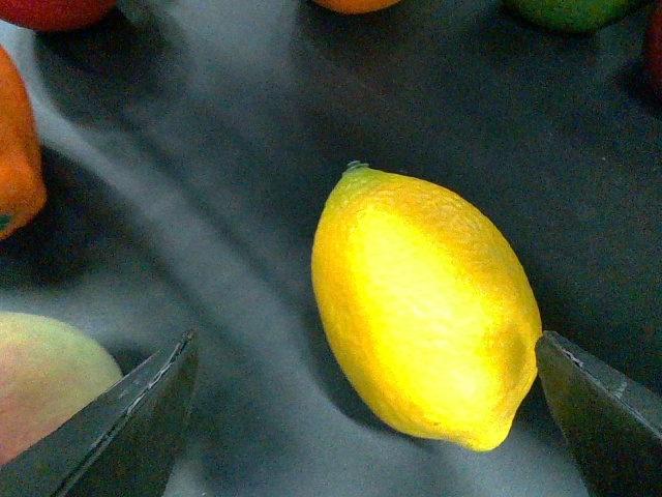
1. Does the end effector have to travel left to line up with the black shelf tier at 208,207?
yes
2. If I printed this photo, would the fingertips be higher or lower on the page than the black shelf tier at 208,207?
lower
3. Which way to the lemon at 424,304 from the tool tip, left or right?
right
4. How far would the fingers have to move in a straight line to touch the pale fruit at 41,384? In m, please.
0.083m
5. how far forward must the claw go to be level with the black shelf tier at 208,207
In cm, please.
9.4cm
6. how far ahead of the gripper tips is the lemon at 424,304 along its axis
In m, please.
0.009m
